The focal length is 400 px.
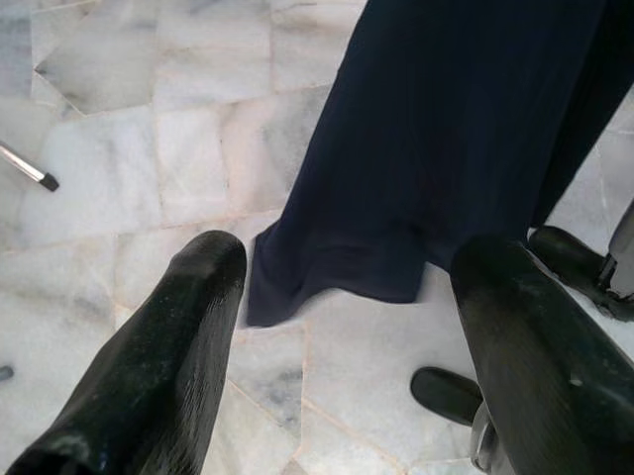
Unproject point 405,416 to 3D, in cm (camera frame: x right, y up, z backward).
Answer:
(13.9, -28.9, -65.1)

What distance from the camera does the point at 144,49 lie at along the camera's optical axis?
2.948 feet

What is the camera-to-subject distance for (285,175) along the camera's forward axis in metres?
0.785

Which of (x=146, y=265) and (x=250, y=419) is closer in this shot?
(x=250, y=419)

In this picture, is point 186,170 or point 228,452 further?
point 186,170

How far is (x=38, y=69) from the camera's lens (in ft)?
3.065

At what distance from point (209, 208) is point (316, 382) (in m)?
0.394

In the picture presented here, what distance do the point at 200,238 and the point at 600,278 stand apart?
680 mm

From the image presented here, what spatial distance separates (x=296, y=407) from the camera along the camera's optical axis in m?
0.683

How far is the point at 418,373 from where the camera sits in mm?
652

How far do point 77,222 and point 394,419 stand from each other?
746 millimetres

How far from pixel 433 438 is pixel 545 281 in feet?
2.156

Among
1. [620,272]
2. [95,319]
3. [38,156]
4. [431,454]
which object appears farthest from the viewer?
[38,156]

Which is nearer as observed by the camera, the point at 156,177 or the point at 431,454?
the point at 431,454

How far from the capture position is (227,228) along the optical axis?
0.782 metres

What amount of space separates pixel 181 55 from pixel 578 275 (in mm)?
899

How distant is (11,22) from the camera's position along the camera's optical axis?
0.973 meters

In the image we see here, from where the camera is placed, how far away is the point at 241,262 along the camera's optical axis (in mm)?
99

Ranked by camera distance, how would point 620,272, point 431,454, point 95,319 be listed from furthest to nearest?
1. point 95,319
2. point 431,454
3. point 620,272

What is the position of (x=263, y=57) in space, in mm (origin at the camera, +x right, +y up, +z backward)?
(-125, 393, -848)

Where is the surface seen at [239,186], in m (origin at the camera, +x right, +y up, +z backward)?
(-0.164, 0.108, -0.796)

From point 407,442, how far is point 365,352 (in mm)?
155

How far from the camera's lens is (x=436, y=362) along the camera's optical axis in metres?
0.661
